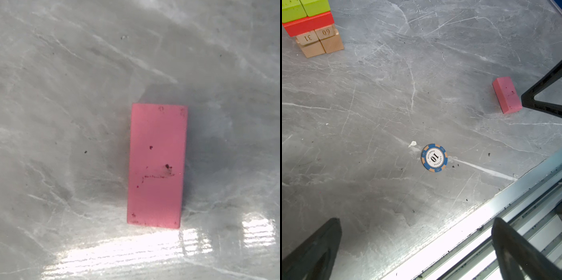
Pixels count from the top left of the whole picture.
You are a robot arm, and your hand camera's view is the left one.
The pink block at pixel (156, 165) is roughly 0.029 metres across.
Lengthwise, the pink block at pixel (156, 165) comes in at around 0.059 metres.
